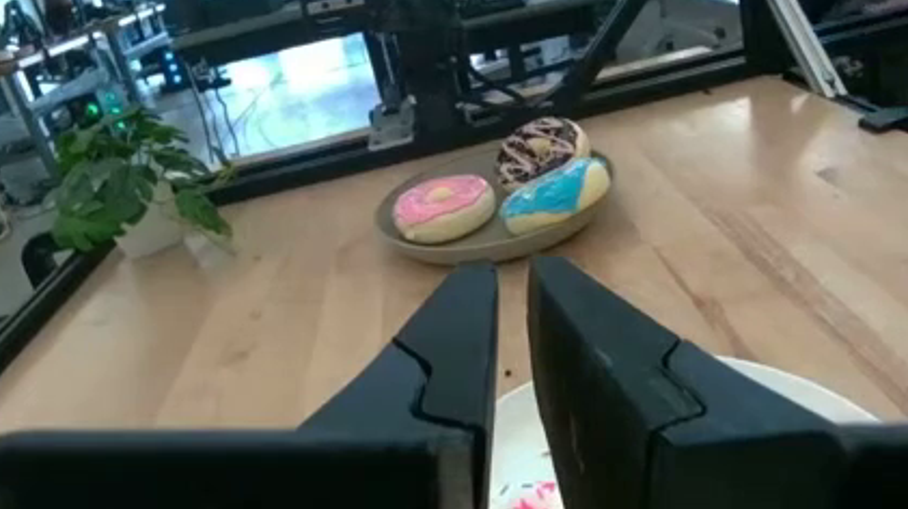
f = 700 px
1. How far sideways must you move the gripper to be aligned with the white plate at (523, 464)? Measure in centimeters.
2.8 cm to the right
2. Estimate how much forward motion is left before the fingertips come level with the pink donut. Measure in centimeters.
38.4 cm
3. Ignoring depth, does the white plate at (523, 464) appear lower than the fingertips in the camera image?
yes
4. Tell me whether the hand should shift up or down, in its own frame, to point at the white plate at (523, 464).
down
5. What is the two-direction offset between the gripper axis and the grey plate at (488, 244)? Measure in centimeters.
2.3 cm to the right / 17.0 cm down
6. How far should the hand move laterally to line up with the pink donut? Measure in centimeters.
0.7 cm to the left
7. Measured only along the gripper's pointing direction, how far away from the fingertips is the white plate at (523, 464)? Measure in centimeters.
15.5 cm
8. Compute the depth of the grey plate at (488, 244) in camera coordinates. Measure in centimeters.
48.6 cm
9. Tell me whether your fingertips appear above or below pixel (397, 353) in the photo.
above
